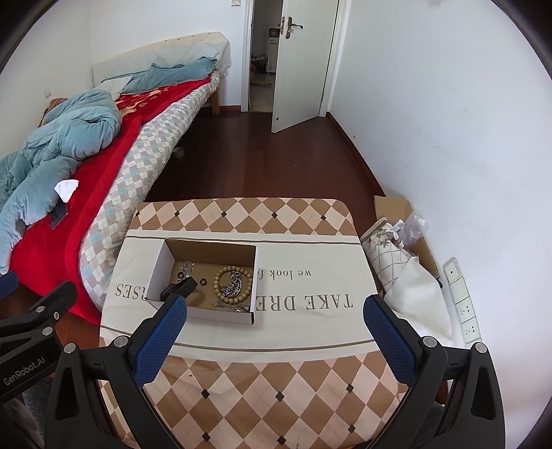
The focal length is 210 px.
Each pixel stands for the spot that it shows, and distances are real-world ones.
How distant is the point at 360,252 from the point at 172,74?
1951 millimetres

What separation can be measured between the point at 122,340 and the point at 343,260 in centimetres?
43.8

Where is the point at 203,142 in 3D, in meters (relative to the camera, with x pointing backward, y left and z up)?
(-1.577, 0.585, 0.768)

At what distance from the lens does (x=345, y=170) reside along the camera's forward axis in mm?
1470

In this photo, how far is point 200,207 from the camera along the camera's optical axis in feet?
1.66

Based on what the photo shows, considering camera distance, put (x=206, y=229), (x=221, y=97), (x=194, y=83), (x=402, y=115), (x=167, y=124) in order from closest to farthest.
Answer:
(x=206, y=229) → (x=167, y=124) → (x=402, y=115) → (x=194, y=83) → (x=221, y=97)

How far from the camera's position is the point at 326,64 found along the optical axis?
1.58 metres

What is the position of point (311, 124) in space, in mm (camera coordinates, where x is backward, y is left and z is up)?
(-1934, -371, 1119)

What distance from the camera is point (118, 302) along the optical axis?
13.15 inches

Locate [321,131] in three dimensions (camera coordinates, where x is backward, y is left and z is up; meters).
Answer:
(-1.863, -0.453, 1.009)

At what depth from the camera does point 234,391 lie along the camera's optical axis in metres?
0.27

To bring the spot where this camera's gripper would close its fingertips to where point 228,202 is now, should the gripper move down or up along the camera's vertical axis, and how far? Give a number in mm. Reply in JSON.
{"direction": "up", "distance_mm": 118}

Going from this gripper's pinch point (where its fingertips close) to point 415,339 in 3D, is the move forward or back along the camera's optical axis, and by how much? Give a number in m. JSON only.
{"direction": "back", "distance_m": 0.065}

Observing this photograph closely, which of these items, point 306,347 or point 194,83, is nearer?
point 306,347

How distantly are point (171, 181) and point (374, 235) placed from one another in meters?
1.23

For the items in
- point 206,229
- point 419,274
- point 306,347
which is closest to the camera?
point 306,347

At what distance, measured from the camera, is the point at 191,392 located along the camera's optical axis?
0.26 metres

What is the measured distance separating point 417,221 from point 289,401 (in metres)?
0.90

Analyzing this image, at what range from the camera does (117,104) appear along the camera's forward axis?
1109mm

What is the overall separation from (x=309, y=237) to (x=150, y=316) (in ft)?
1.23

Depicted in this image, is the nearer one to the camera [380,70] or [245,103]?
[380,70]

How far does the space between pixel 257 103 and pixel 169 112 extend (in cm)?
172.9

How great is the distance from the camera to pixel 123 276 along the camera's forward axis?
0.37 metres

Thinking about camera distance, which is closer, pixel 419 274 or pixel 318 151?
pixel 419 274

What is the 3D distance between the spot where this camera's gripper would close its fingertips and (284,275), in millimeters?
289

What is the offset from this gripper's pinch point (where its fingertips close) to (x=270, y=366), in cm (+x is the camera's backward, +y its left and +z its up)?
(-17.6, 0.7, -18.2)

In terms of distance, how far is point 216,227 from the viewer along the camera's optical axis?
47.3 cm
